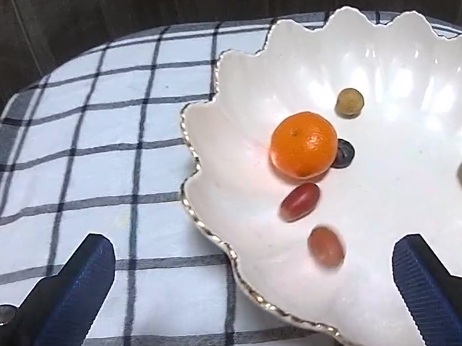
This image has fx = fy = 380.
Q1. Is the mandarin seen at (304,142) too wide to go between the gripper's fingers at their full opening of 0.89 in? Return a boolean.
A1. true

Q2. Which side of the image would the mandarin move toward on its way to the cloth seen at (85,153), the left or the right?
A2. left

